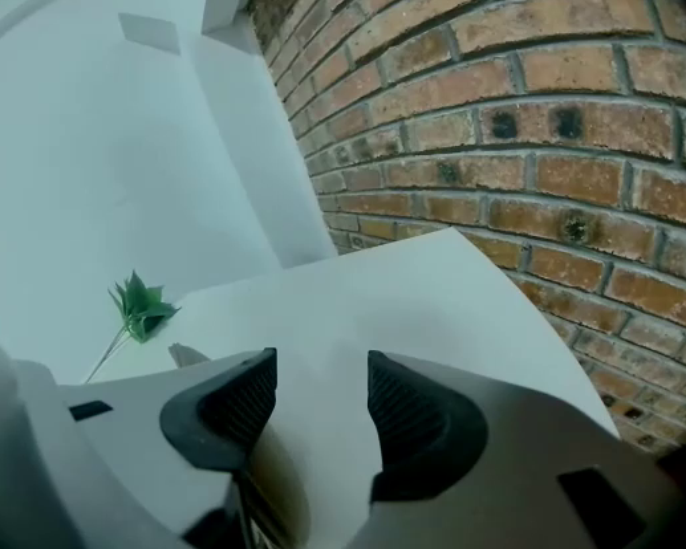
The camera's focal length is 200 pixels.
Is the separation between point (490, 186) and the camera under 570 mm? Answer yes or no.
yes
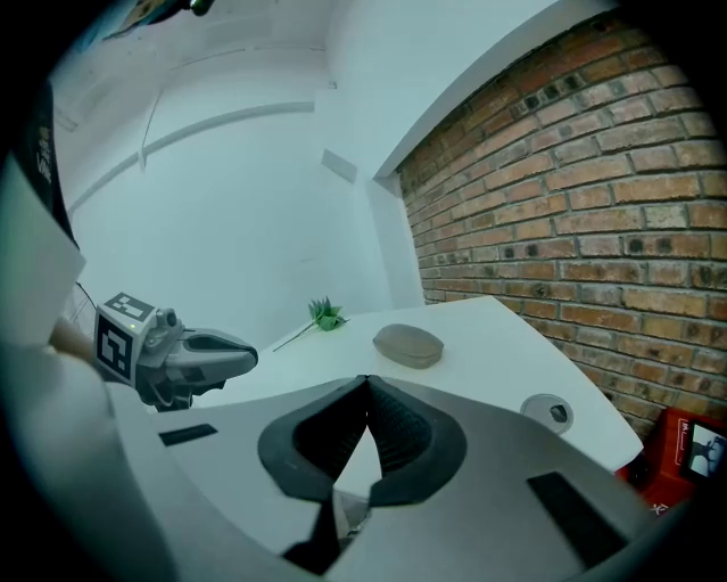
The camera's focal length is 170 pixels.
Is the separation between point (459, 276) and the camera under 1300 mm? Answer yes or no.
yes
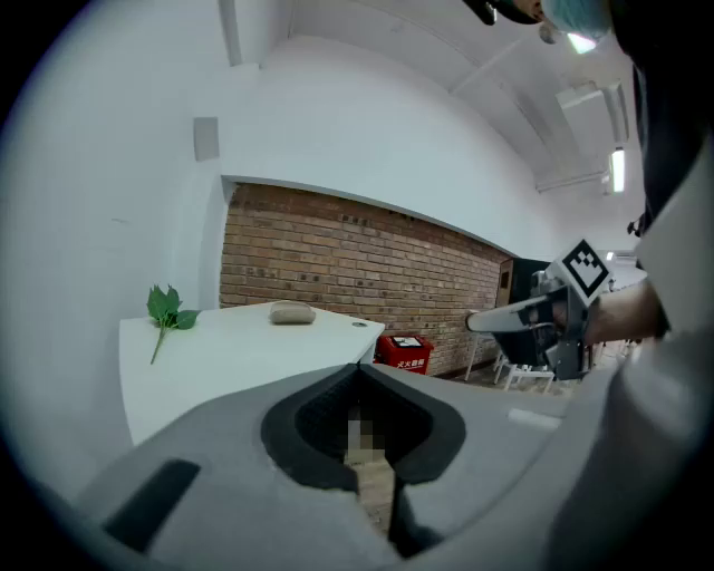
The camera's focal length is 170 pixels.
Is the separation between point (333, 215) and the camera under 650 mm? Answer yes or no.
no
